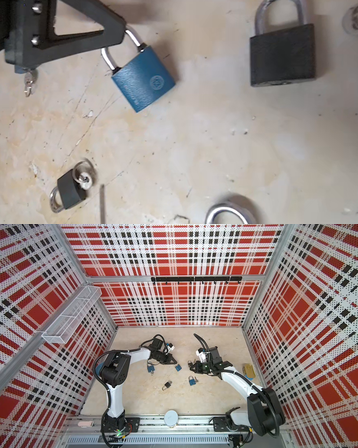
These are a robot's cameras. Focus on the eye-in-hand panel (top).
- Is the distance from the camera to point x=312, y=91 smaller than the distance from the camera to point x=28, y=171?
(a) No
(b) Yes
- (b)
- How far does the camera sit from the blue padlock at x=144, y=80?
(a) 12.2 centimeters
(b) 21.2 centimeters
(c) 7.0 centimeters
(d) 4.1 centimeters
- (b)
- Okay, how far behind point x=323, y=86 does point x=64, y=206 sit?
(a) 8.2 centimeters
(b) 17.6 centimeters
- (a)
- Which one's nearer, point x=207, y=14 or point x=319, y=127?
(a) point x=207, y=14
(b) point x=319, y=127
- (b)
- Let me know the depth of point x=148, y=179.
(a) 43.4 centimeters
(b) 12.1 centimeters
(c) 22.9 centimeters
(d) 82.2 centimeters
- (c)
